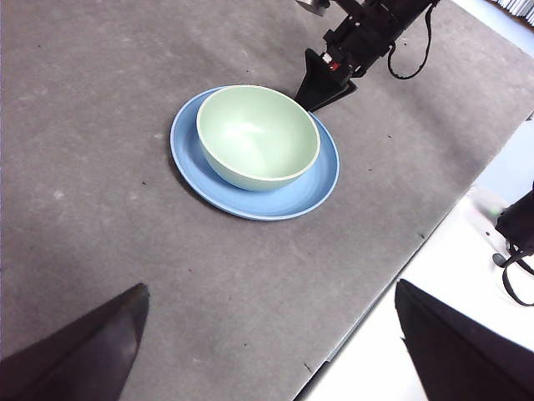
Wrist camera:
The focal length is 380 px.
The separation between the fingertips and the plate at 250,205 measures 293 millimeters.
The depth of the bowl at 257,134 is 474 millimeters.
The left/right displacement of the bowl at 257,134 relative to the tool tip is 21 millimeters to the left.
